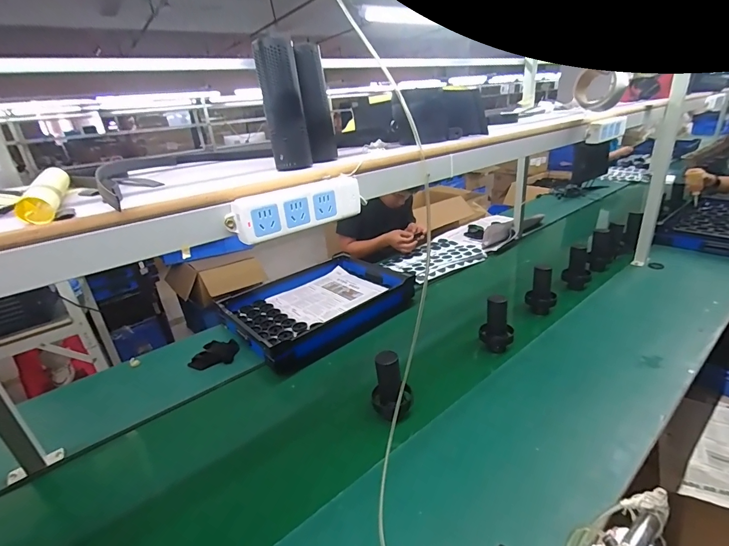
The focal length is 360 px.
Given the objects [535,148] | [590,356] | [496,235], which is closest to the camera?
[535,148]

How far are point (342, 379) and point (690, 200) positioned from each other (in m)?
2.199

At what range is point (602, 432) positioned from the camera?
77.6cm

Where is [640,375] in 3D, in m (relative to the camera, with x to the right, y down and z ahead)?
(0.684, 0.254, 0.900)

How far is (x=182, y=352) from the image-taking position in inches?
51.36

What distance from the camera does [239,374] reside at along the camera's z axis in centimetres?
110.4

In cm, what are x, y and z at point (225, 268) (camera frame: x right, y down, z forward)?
(-96.4, -3.4, 251.7)

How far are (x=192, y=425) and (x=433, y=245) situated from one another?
1334 millimetres

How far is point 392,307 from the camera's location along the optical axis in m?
1.342

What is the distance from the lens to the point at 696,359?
0.974 metres

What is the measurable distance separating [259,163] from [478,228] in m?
1.392

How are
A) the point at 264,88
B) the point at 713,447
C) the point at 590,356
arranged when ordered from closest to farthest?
the point at 264,88
the point at 590,356
the point at 713,447

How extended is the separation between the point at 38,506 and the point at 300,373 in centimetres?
67.6

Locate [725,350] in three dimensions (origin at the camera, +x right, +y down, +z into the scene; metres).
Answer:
(1.283, 0.275, 1.293)

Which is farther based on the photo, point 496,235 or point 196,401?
point 496,235

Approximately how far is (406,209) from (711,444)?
1.415 m

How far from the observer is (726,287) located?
4.190 feet

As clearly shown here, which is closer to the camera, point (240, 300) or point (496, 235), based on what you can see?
point (240, 300)

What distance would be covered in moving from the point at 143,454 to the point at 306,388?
45.4 centimetres

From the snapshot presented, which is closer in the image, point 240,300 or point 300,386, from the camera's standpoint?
point 300,386

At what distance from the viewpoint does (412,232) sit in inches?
71.54

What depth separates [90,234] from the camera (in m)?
0.366

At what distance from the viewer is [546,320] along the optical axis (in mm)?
1274
